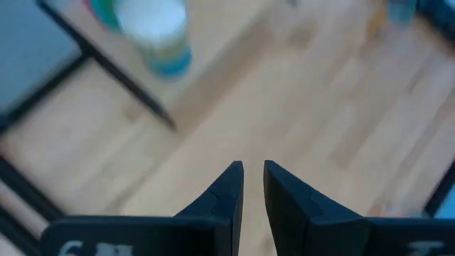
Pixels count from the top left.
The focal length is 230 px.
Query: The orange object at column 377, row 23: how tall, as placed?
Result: 5 cm
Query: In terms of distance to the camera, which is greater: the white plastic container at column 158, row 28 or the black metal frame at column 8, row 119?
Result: the black metal frame
